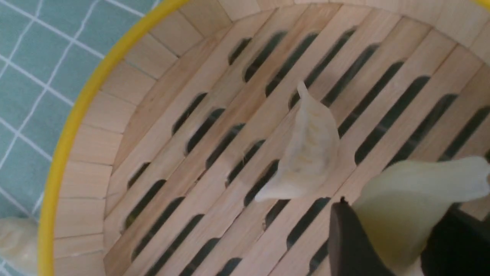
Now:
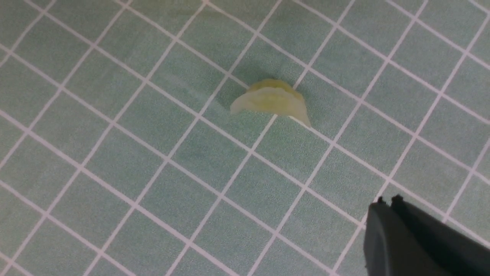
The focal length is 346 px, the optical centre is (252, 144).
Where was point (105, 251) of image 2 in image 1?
out of view
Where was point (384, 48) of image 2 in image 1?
out of view
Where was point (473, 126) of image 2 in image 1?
out of view
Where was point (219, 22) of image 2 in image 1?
out of view
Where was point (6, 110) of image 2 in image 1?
out of view
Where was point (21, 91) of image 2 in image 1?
out of view
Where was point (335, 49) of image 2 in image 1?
out of view
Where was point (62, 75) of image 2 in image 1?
out of view
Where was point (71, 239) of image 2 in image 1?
out of view
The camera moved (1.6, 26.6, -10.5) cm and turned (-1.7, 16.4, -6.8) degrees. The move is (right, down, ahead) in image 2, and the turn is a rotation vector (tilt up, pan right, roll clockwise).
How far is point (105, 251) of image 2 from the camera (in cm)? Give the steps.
Match in image 1: out of view, so can't triangulate
Depth by eye ≈ 24.7 cm
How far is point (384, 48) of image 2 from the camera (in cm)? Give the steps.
Match in image 1: out of view, so can't triangulate
Depth by eye ≈ 27.3 cm
